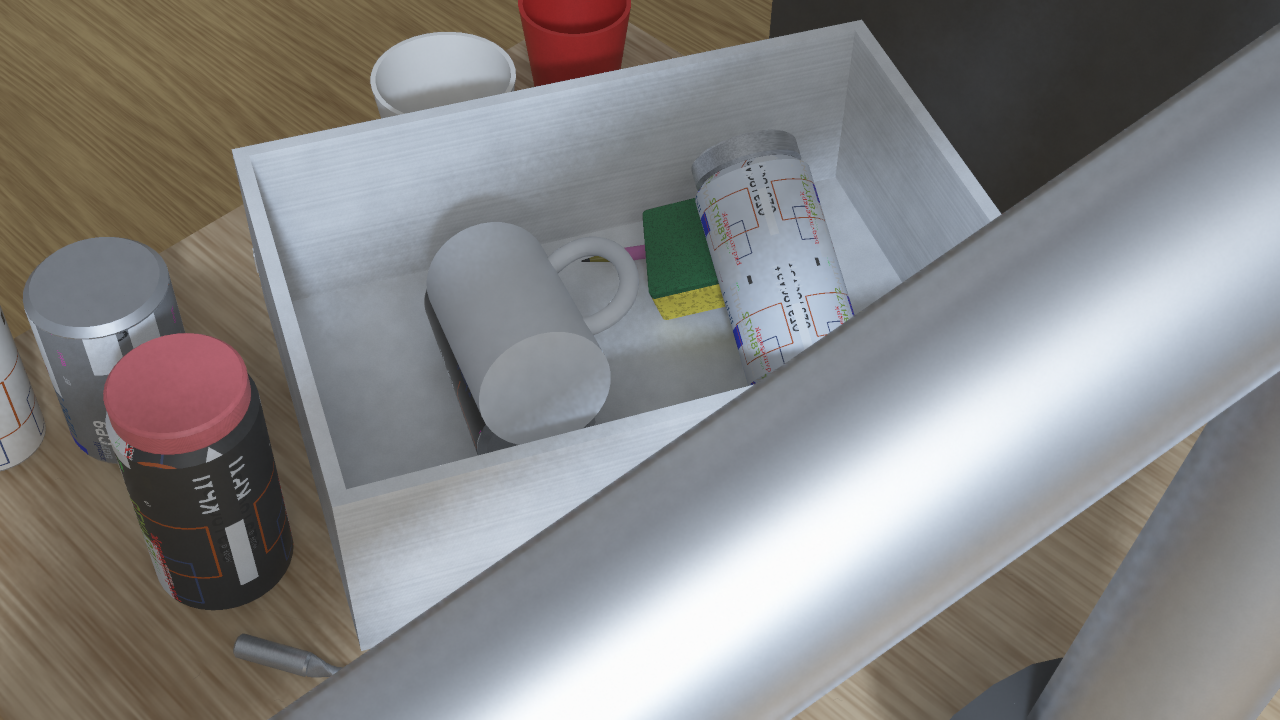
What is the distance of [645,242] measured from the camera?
99.6 cm

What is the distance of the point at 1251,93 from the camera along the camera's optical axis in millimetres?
370

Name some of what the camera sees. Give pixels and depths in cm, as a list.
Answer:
- mug (526, 327): 78.7 cm
- jar (769, 248): 89.6 cm

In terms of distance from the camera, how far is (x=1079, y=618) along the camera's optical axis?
865 millimetres

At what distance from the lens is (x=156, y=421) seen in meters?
0.760

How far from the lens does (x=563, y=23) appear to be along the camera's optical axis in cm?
111.6

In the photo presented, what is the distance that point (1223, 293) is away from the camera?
1.171 feet

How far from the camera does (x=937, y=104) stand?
1.347 metres

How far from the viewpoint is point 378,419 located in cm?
94.4

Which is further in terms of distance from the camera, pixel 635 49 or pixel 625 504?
pixel 635 49

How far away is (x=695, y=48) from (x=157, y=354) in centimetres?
173.0

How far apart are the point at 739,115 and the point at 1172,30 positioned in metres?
0.339

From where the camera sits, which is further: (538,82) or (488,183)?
(538,82)

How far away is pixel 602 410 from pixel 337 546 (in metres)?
0.197

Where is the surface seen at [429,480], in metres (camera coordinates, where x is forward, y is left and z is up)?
(0.768, 0.097, -0.055)

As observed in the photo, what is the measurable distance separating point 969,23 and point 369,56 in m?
1.312

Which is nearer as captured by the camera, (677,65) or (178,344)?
(178,344)

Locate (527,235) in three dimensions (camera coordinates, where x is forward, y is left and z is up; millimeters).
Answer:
(869, 59, 65)
